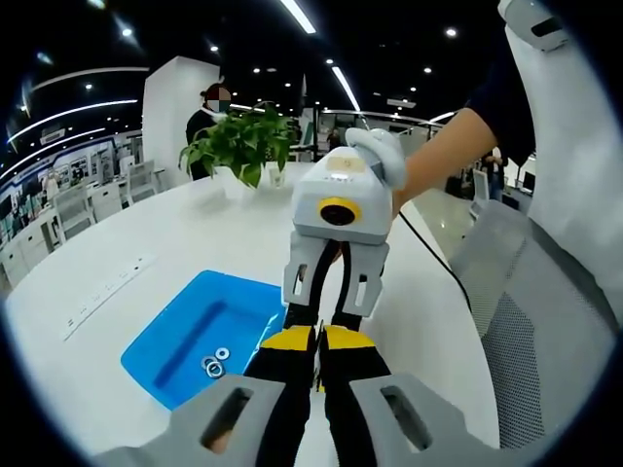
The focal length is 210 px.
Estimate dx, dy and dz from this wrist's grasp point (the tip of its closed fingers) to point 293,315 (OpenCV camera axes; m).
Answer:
(-0.021, 0.005, 0.037)

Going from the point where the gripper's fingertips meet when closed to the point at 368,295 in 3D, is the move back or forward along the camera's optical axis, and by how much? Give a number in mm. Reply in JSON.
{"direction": "forward", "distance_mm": 35}

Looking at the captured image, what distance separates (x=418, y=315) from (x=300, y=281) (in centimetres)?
18.3

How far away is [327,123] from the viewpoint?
4.993 meters

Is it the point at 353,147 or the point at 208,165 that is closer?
the point at 353,147

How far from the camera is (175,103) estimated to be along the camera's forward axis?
6.443 ft

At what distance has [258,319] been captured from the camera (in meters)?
0.231

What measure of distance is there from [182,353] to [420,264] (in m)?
0.402

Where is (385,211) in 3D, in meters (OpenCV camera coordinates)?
(0.049, -0.016, 0.137)

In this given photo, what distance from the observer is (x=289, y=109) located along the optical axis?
4.654 metres

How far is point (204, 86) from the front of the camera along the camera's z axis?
91.96 inches

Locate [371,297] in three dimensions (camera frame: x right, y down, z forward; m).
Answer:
(0.043, 0.048, 0.150)

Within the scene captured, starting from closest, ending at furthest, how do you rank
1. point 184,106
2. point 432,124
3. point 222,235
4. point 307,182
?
point 307,182, point 222,235, point 184,106, point 432,124

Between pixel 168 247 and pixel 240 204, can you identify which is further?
pixel 240 204

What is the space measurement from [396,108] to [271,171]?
5.764 metres

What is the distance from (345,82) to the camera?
3.696 m

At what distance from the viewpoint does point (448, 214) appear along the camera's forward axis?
3.166 m

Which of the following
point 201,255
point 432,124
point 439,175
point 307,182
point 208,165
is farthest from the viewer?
point 432,124

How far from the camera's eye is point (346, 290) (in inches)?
6.13

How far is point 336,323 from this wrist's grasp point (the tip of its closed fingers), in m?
0.033

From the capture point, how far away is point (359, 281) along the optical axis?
0.513ft

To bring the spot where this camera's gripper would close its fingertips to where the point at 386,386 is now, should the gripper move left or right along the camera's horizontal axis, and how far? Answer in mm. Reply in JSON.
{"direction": "right", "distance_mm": 20}

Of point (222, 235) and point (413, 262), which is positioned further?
point (222, 235)

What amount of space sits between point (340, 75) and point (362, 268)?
4.714 meters

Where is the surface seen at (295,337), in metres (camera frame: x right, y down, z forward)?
(-0.010, 0.051, 0.094)

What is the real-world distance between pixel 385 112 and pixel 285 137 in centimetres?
588.8

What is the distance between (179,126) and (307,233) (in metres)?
3.198
